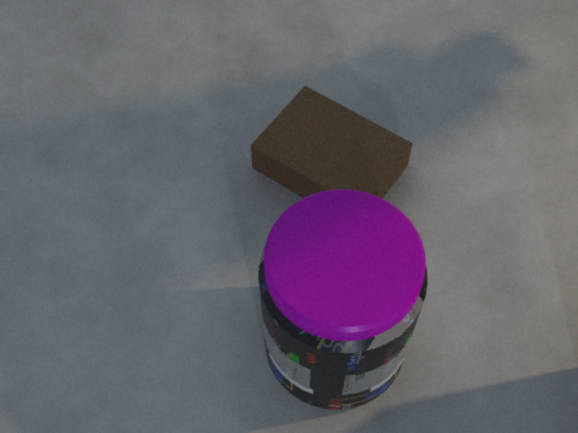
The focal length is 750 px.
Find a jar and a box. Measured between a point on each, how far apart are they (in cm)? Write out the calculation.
Jar: at (340, 296), depth ≈ 36.8 cm
Box: at (329, 149), depth ≈ 52.7 cm
Difference across the image ≈ 8.6 cm
Depth difference = 52.7 − 36.8 = 15.9 cm
Distance = √(difference across the image² + depth difference²) = √(8.6² + 15.9²) = 18.1 cm
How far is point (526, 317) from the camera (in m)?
0.492
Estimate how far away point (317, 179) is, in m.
0.514
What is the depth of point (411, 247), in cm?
38.1
